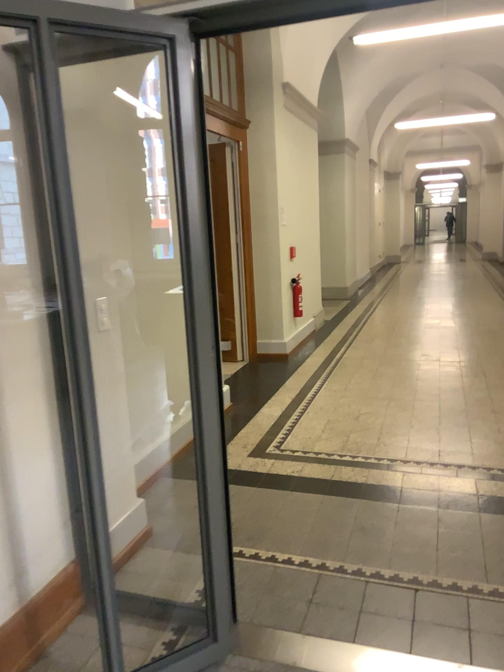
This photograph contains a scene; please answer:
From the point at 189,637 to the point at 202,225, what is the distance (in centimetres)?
150

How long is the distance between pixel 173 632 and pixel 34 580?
0.57 m

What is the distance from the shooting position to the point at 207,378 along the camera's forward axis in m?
1.83

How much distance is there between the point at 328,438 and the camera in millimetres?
3928

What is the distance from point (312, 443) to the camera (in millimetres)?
3852

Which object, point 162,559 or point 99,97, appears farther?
point 99,97

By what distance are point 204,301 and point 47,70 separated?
0.79 m

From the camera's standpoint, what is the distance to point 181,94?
1.64 meters

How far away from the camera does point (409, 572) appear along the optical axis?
7.83 feet

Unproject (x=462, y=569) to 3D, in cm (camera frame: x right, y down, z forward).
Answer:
(91, 103, 238)

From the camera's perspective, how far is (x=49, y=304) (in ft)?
5.11

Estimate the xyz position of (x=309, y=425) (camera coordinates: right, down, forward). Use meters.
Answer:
(0.45, 0.73, 4.20)

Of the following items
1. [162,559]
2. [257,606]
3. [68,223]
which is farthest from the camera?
[257,606]

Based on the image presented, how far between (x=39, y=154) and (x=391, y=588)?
208 cm

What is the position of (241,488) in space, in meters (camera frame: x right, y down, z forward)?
(-0.05, 0.93, 3.24)

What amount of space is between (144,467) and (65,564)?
1.87ft

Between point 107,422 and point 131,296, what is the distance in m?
0.38

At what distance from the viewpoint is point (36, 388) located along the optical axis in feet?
5.86

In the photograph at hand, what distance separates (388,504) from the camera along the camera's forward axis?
9.74 ft

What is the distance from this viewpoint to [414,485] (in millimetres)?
3156

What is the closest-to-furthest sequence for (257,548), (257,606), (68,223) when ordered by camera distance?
(68,223), (257,606), (257,548)

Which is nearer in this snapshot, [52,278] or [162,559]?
[52,278]

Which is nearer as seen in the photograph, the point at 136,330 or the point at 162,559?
the point at 136,330
